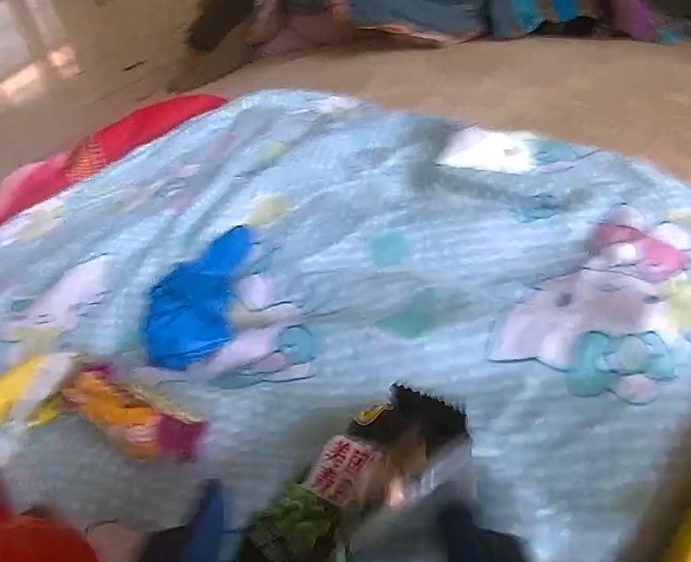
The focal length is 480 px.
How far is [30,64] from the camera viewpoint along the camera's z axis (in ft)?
6.44

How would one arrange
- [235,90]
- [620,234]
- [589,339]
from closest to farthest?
[589,339] < [620,234] < [235,90]

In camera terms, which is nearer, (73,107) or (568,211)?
(568,211)

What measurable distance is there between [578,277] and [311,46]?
1.36m

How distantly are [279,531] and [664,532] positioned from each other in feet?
0.37

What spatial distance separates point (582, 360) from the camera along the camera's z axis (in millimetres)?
147

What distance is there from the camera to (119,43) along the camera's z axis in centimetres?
222.0

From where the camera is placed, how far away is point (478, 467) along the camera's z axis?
0.13 meters

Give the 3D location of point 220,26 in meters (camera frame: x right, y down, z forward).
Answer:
(-0.381, -0.831, 1.331)

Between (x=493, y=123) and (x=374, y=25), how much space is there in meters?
0.55

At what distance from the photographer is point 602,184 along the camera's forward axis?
0.789 feet

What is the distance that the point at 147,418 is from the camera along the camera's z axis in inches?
6.32

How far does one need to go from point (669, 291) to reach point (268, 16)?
1450 mm

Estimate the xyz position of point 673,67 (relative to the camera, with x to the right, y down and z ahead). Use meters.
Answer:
(0.504, -0.366, 0.560)

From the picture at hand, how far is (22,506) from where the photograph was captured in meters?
0.15

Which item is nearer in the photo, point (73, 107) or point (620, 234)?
point (620, 234)

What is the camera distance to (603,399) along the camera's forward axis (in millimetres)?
133

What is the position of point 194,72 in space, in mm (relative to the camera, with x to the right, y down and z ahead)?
(-472, -693, 1384)

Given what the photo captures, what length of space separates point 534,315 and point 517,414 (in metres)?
0.04

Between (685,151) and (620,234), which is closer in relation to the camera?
(620,234)

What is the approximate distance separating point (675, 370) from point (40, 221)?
57.0 cm

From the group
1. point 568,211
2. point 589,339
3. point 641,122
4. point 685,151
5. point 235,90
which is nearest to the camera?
point 589,339

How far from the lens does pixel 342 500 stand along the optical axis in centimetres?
12.0
